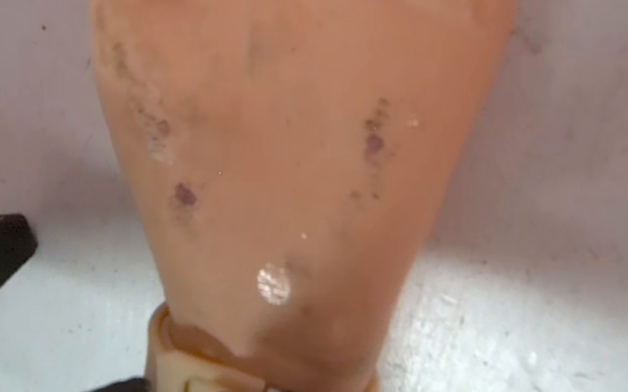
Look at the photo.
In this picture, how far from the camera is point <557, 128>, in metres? Depth: 0.119 metres.
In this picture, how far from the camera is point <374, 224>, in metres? Depth: 0.102 metres.
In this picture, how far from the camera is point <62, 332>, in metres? Depth: 0.181 metres.
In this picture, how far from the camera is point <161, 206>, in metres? Depth: 0.105 metres.
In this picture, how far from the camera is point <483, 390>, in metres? Depth: 0.141 metres.
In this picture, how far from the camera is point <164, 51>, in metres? Depth: 0.099 metres.
